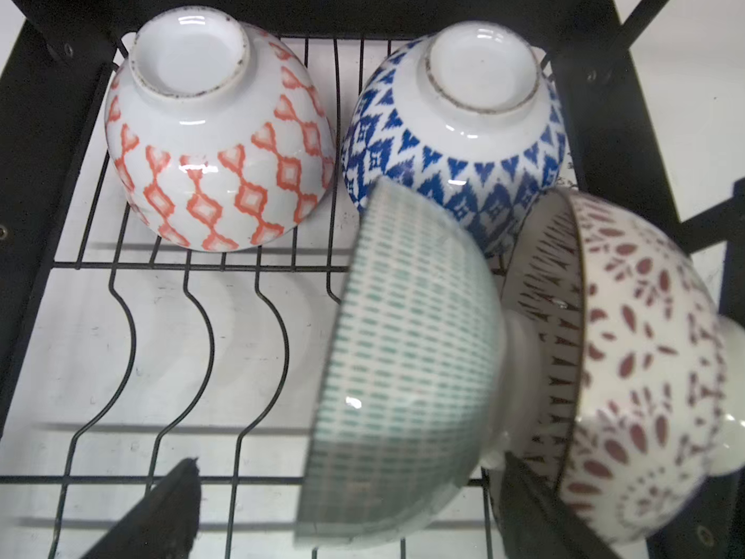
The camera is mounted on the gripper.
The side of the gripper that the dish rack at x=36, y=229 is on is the left.
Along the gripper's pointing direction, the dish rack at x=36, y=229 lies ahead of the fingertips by 0.097 meters.
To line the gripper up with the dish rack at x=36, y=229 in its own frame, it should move 0.150 meters to the left and 0.032 meters up.
